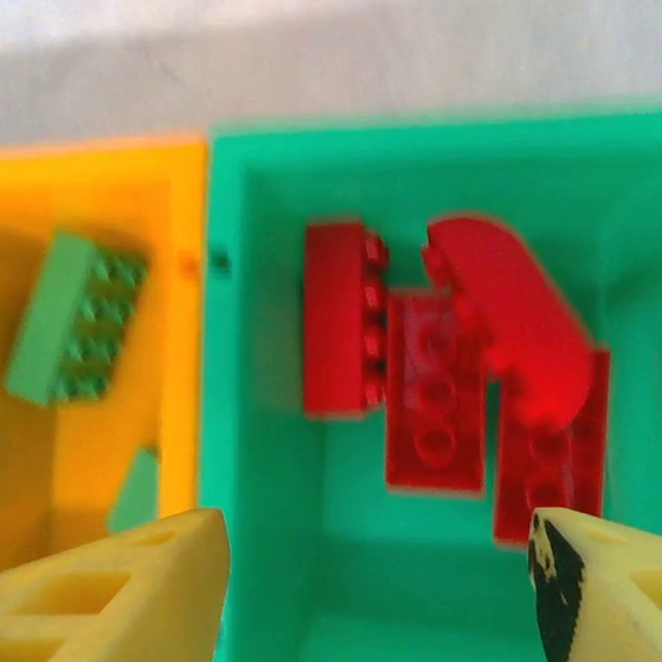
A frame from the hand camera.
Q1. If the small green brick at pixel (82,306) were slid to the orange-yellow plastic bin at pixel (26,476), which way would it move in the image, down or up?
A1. down

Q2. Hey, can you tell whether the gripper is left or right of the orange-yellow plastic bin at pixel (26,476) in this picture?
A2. right

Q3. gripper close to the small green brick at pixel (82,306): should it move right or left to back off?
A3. right

